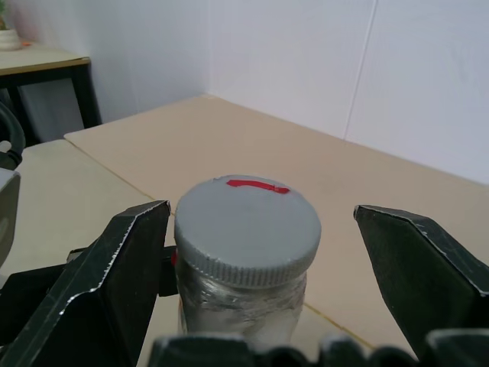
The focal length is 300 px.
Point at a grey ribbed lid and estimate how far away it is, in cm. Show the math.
Pixel: (246, 226)
Edge pixels: (175, 231), (320, 231)
Size in the image = 320 − 175 = 145 px
Physical size ≈ 4.2 cm
Depth = focal length × physical size ÷ size in the image = 300 × 4.2 ÷ 145 = 8.7 cm
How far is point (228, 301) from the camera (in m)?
0.077
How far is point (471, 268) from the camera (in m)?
0.061
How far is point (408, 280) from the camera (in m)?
0.074
